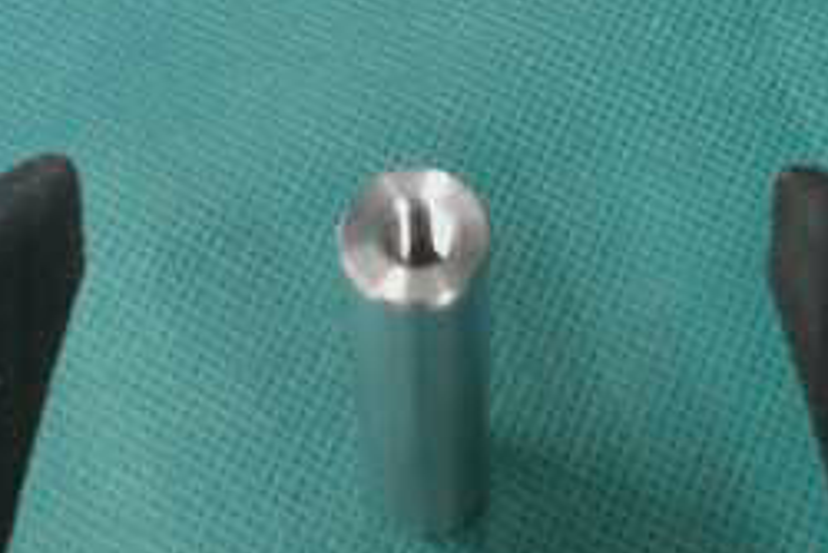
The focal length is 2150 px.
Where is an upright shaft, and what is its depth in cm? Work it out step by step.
Location: (422, 355)
Opposite edges: (359, 354), (488, 354)
Size in pixels = 488 − 359 = 129 px
Actual size ≈ 1.0 cm
Distance = focal length × actual size ÷ size in pixels = 2150 × 1.0 ÷ 129 = 16.7 cm
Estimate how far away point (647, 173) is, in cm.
21.9
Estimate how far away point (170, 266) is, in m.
0.215
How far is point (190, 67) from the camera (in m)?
0.227
